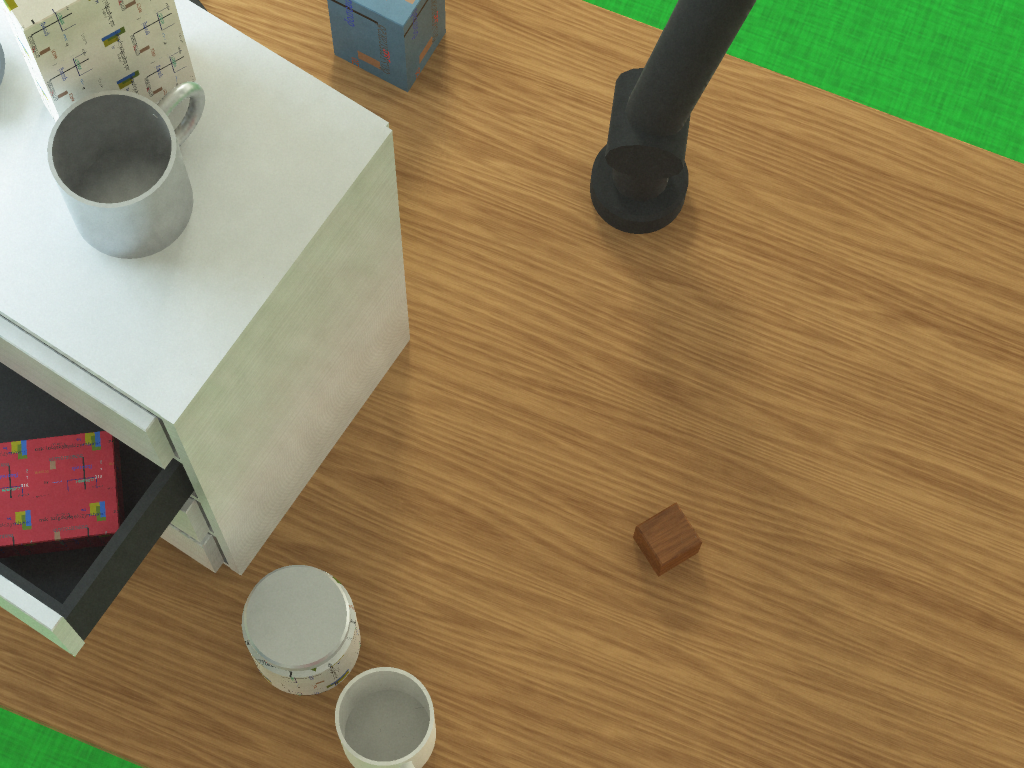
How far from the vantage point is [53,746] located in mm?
2626

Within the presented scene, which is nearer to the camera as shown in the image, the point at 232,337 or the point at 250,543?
the point at 232,337

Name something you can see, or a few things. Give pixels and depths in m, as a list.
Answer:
- cube [667,539]: 1.738 m
- mug [123,166]: 1.420 m

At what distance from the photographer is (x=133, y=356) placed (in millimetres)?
1383

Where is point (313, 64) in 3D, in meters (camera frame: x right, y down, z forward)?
(-0.176, -0.283, 1.909)

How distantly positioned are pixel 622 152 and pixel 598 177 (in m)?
0.119

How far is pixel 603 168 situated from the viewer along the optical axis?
6.049ft

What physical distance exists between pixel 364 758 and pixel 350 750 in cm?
1.2

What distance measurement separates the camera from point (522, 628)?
5.749ft

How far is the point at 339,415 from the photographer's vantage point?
175.5 centimetres

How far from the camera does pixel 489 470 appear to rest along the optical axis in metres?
1.794

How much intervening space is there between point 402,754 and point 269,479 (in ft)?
0.810

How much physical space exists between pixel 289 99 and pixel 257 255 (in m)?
0.113

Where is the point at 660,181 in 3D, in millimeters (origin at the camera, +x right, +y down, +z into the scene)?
(124, -170, 1807)

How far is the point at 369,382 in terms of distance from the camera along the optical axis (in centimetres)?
178.5

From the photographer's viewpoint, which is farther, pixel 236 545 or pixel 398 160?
pixel 398 160

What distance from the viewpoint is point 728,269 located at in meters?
1.854

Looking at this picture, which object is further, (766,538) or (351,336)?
(766,538)
